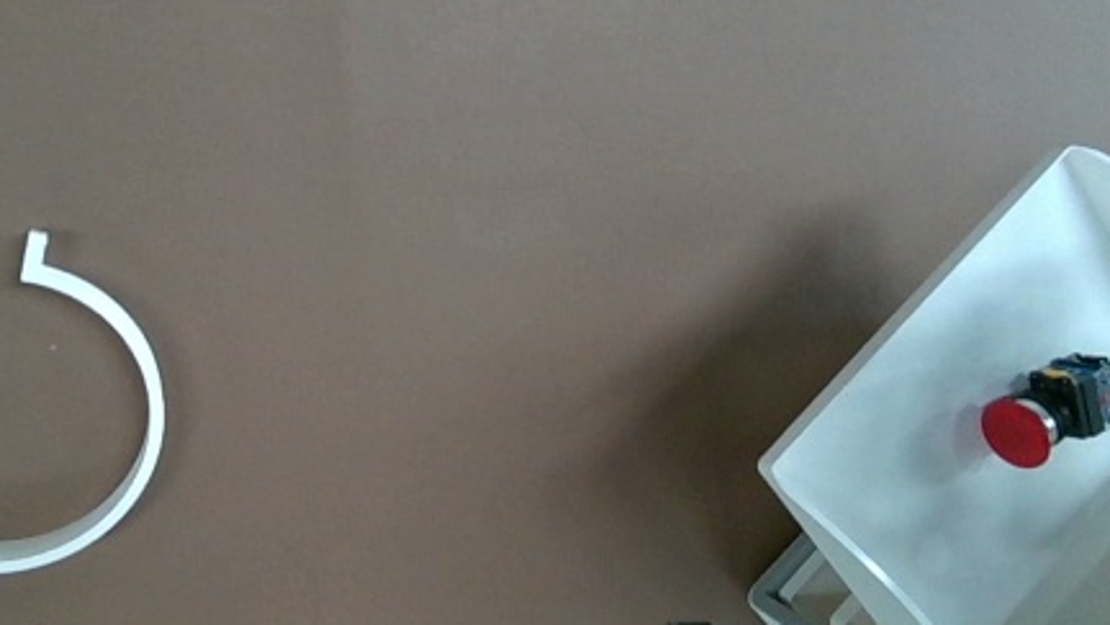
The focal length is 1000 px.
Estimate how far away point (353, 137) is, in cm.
56.4
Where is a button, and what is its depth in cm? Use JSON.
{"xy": [1031, 425], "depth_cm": 51.2}
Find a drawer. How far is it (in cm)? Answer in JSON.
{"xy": [895, 518], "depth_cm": 52.1}
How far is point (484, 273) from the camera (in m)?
0.60
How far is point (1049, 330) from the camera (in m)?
0.54
